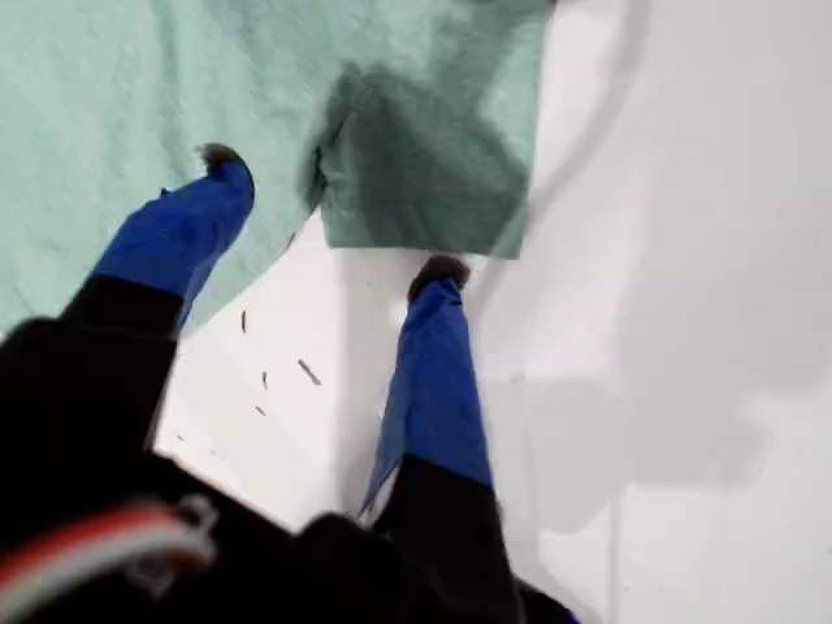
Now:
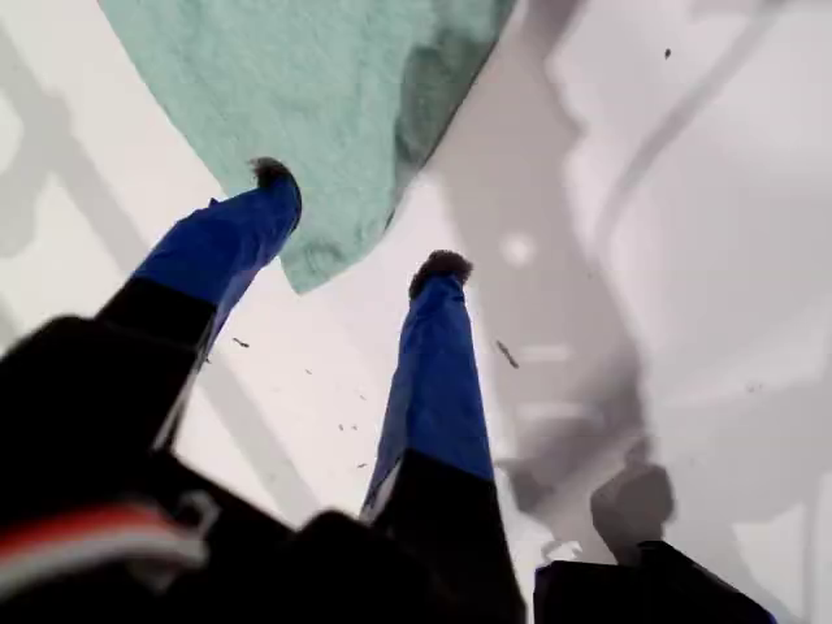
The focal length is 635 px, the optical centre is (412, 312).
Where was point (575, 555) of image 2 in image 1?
hidden
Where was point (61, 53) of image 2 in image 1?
out of view
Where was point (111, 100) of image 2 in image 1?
out of view
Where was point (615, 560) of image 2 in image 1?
hidden
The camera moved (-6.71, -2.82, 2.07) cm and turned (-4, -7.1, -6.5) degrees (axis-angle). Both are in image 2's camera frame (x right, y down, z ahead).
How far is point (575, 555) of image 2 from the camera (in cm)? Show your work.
Match in image 1: hidden, so can't triangulate
Depth: about 34.0 cm
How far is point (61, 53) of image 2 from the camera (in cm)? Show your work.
Match in image 1: out of view, so can't triangulate
Depth: about 33.2 cm
